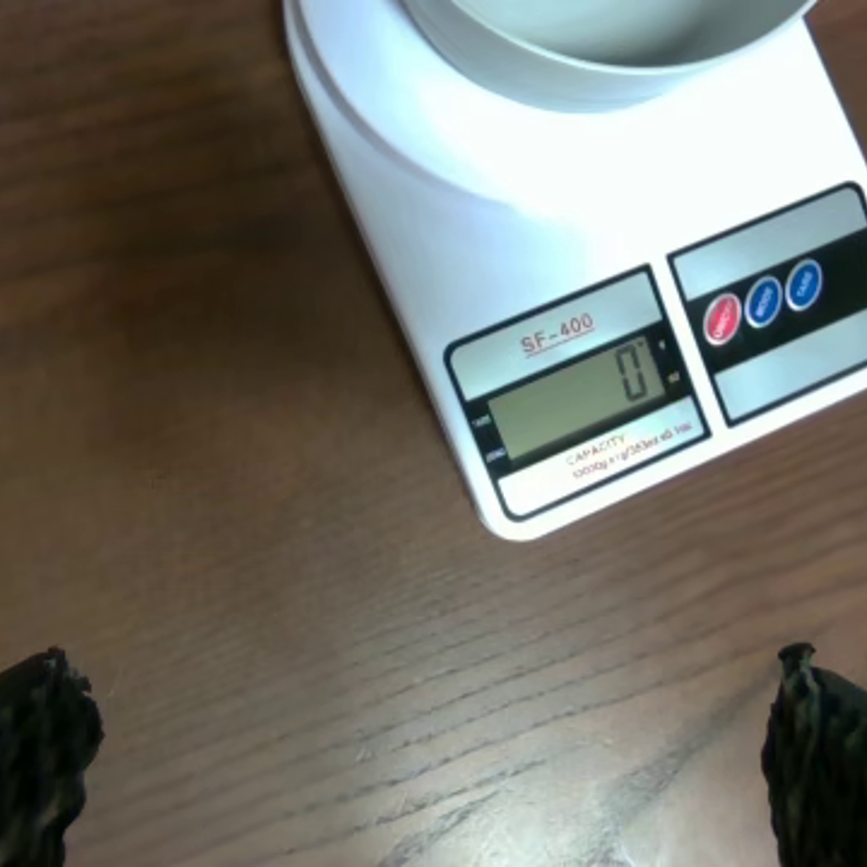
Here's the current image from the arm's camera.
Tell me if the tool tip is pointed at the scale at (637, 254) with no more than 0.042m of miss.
No

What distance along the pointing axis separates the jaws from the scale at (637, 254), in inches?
6.3in

